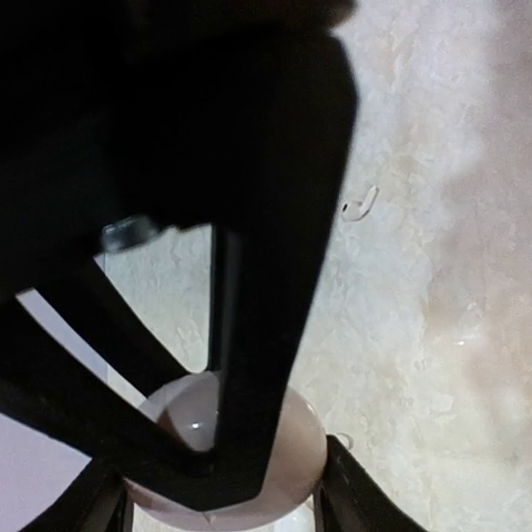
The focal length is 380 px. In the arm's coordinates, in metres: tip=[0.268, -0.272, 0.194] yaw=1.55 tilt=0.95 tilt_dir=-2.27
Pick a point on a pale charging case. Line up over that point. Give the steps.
Pale charging case: at (297, 442)
Going straight down, the gripper lands at: (223, 456)
Error right in the picture ≈ 0.023 m
Error up in the picture ≈ 0.009 m
Picture right, in the arm's axes = (cos(yaw), sin(yaw)) = (cos(1.55), sin(1.55)) = (0.021, 1.000)
Picture up, in the arm's axes = (-sin(yaw), cos(yaw)) = (-1.000, 0.021)
Move = error right * picture right + error up * picture up = 0.023 * (0.021, 1.000) + 0.009 * (-1.000, 0.021) = (-0.009, 0.023) m
Target = tip + move = (0.268, -0.272) + (-0.009, 0.023) = (0.259, -0.249) m
Distance to move = sqrt((-0.009)^2 + 0.023^2) = 0.025 m
Lined up before the move (within 0.02 m)? 0.025 >= 0.02, so no
